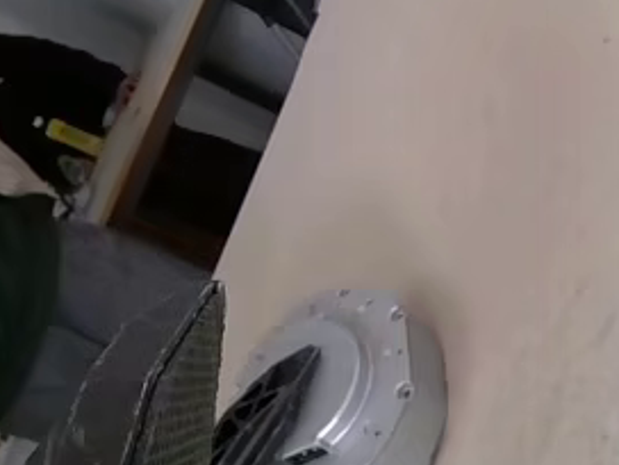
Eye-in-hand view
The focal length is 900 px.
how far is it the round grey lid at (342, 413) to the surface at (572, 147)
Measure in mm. 124 millimetres
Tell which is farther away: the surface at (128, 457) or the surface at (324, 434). the surface at (324, 434)
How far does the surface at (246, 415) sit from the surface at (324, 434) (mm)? 33 millimetres
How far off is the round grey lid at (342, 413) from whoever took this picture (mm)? 322 millimetres
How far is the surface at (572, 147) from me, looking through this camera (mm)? 306 millimetres
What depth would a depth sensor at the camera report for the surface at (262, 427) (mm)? 333 millimetres
